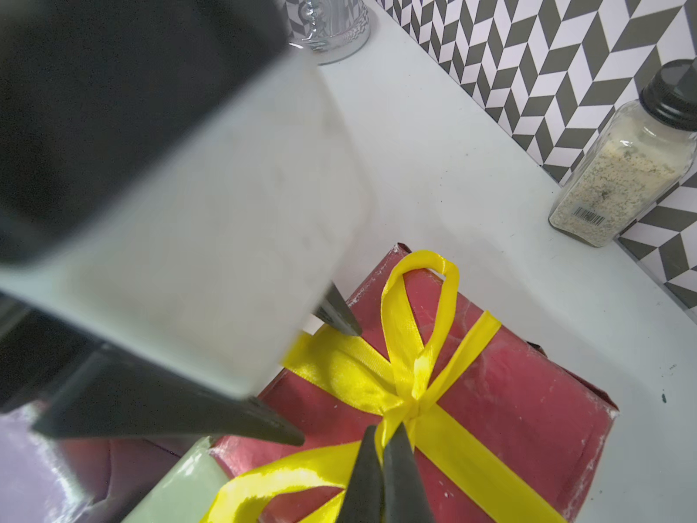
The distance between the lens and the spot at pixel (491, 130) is 0.346 metres.
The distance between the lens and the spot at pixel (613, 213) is 0.230 metres.
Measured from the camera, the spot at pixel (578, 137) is 0.274 metres away.
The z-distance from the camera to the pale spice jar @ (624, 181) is 0.211 metres.
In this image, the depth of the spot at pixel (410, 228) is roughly 0.282 metres.
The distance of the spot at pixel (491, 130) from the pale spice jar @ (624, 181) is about 0.166 metres.
